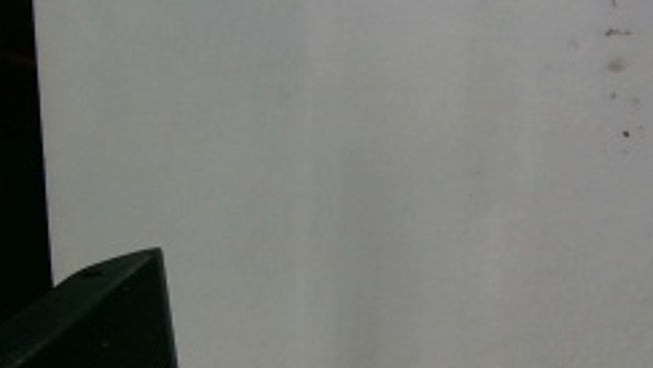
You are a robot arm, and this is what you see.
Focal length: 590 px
Question: what depth is the point at [313, 358] at
Report lengths in cm. Number only.
Answer: 18.8

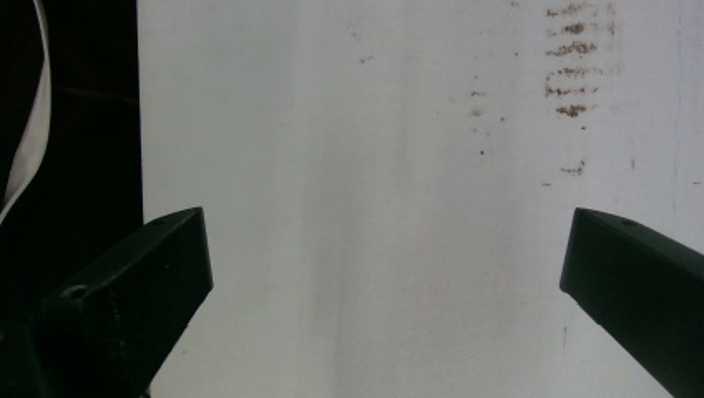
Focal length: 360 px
Question: what depth is the point at [618, 27] at
Report lengths in cm. Number only.
Answer: 19.9

